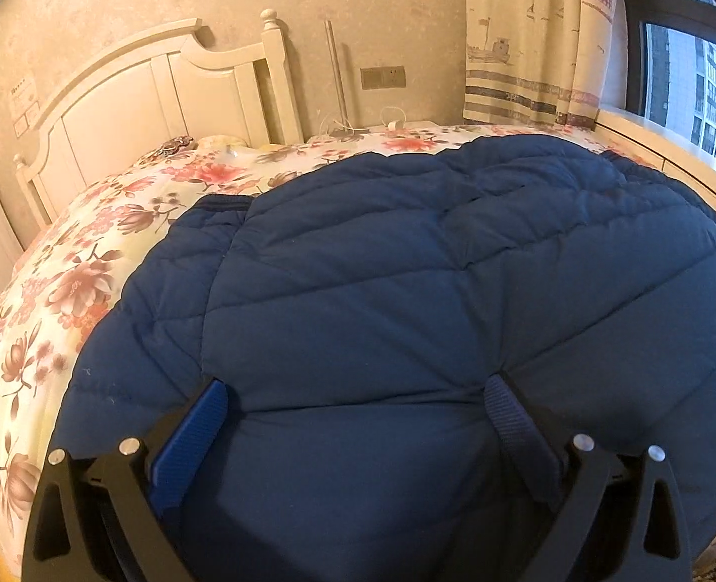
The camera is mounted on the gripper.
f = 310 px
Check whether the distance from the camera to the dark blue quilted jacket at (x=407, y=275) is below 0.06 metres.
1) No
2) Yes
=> 1) No
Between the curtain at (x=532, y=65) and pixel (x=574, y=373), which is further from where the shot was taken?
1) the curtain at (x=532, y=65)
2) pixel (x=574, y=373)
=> 1) the curtain at (x=532, y=65)
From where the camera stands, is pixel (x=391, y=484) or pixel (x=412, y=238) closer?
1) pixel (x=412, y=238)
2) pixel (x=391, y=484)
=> 2) pixel (x=391, y=484)
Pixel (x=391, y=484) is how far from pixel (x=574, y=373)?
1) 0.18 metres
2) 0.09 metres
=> 2) 0.09 metres
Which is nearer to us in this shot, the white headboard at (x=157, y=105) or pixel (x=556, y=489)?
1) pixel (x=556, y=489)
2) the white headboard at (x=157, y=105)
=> 1) pixel (x=556, y=489)
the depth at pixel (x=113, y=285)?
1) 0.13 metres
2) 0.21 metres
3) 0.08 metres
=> 2) 0.21 metres
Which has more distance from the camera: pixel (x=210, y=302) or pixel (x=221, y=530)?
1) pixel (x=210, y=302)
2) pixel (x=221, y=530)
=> 1) pixel (x=210, y=302)
